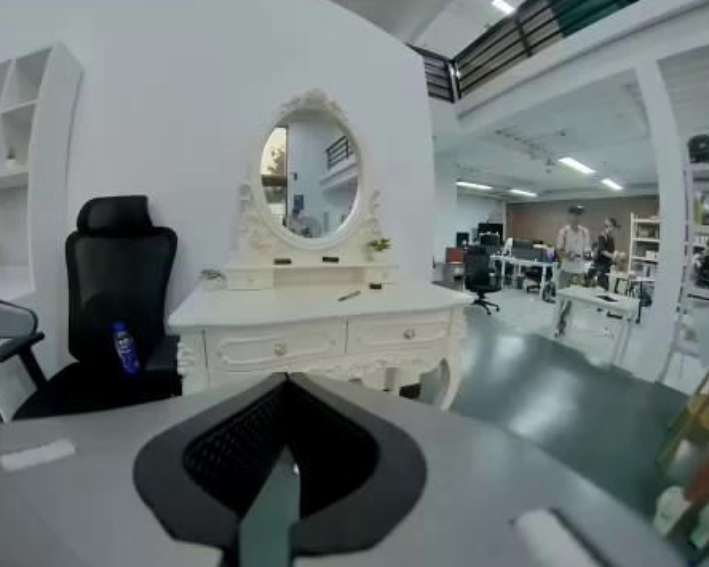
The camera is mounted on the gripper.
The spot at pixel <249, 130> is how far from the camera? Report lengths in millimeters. 836
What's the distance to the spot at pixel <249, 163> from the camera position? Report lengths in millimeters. 828
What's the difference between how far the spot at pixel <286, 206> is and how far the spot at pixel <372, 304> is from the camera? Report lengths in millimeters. 194
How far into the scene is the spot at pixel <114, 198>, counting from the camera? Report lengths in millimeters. 636
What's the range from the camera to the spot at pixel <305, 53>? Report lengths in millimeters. 847
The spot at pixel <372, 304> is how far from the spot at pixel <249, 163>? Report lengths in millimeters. 718
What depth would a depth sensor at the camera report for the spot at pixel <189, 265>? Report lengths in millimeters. 873
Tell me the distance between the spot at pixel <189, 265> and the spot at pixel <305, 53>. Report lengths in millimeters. 1160
